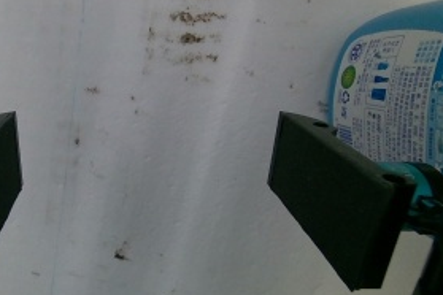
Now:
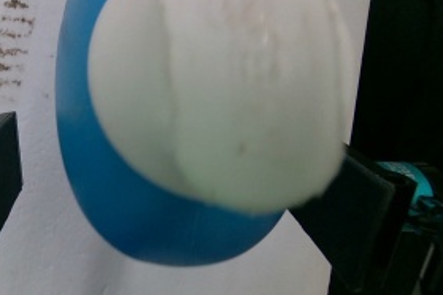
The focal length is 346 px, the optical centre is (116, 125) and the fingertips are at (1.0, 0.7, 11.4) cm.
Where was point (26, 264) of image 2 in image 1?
[226, 262]
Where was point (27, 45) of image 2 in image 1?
[225, 6]
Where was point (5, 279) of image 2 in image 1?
[203, 276]
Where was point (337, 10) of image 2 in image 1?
out of view
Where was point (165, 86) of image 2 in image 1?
out of view
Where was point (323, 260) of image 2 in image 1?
out of view
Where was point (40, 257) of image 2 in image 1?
[242, 256]
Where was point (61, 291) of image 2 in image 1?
[265, 289]
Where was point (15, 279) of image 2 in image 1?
[213, 277]
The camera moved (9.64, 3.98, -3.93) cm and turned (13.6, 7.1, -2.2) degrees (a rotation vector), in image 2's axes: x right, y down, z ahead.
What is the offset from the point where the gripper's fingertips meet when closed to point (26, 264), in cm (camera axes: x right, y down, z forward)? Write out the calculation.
In image 1: (226, 262)
Lens distortion: small
Corrected for the turn = (226, 262) rotated by (-13.6, -7.1, 2.2) degrees = (184, 366)
Disparity in x = 184 - 26 = 158 px
Pixels from centre = 184 - 116 = 68 px
Depth = (focal length · move right - pixels from centre · move ahead) / disparity = (346 · 9.64 - 68 · (-3.93)) / 158 = (3335.44 - (-267.24)) / 158 = 3602.68 / 158 = 22.8 cm
Right of the camera = (x - centre x) · depth / focal length = (26 - 116) · 22.8 / 346 = -5.9 cm
Down from the camera = (y - centre y) · depth / focal length = (264 - 125) · 22.8 / 346 = 9.2 cm
From the fingertips = (right, down, depth) - fingertips = (-5.9, 9.2, 22.8) - (1.0, 0.7, 11.4) = (-6.9, 8.5, 11.4) cm
Between the fingers? no
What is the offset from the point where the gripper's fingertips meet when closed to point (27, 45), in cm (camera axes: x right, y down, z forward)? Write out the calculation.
In image 1: (225, 6)
Lens distortion: small
Corrected for the turn = (225, 6) rotated by (-13.6, -7.1, 2.2) degrees = (178, 98)
Disparity in x = 178 - 27 = 151 px
Pixels from centre = 178 - 116 = 62 px
Depth = (focal length · move right - pixels from centre · move ahead) / disparity = (346 · 9.64 - 62 · (-3.93)) / 151 = (3335.44 - (-243.66)) / 151 = 3579.1 / 151 = 23.7 cm
Right of the camera = (x - centre x) · depth / focal length = (27 - 116) · 23.7 / 346 = -6.1 cm
Down from the camera = (y - centre y) · depth / focal length = (45 - 125) · 23.7 / 346 = -5.5 cm
From the fingertips = (right, down, depth) - fingertips = (-6.1, -5.5, 23.7) - (1.0, 0.7, 11.4) = (-7.1, -6.2, 12.3) cm
Between the fingers? no
